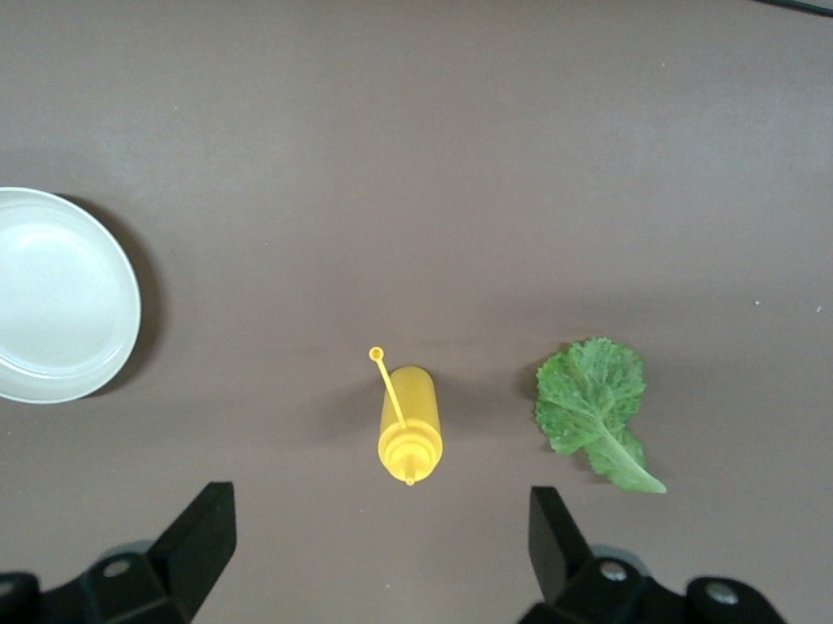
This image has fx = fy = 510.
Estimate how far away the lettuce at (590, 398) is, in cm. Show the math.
Actual size ≈ 14.0 cm
Endpoints: (581, 343), (605, 476)
Size in the image = √((605 − 581)² + (476 − 343)²) = 135 px
Depth = focal length × actual size ÷ size in the image = 510 × 14.0 ÷ 135 = 52.9 cm
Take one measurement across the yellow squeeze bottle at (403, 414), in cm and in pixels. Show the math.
Actual size ≈ 4.5 cm
Endpoints: (381, 417), (437, 412)
Size in the image = √((437 − 381)² + (417 − 412)²) = 56 px
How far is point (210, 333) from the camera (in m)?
0.49
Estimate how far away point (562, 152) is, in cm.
46.4
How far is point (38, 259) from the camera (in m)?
0.46
